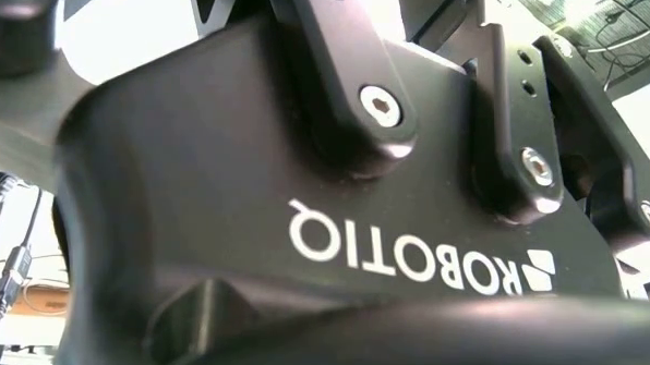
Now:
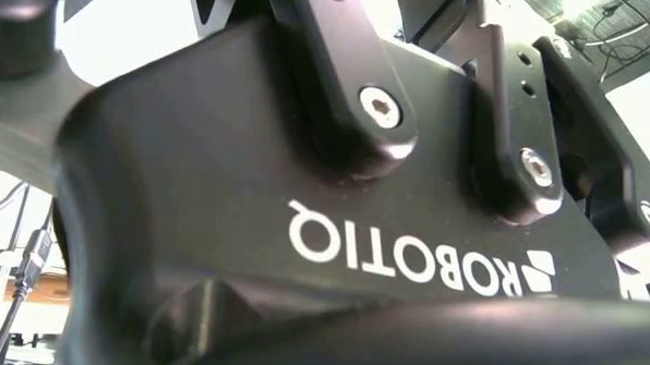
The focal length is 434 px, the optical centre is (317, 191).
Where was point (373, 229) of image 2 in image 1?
moved
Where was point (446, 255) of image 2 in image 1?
moved
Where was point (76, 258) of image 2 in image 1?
on the gripper
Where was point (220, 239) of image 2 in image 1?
moved
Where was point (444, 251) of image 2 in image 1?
moved
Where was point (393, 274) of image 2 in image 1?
moved
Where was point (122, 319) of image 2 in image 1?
on the gripper
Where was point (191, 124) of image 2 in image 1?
moved
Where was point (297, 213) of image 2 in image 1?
moved
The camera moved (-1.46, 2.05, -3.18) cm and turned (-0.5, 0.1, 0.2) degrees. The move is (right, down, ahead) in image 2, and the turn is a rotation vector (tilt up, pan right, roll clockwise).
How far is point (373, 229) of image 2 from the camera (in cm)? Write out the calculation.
In image 1: it moved, so can't triangulate
Depth by eye ≈ 7.8 cm
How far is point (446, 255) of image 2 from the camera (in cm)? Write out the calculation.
In image 1: it moved, so can't triangulate
Depth by eye ≈ 8.3 cm
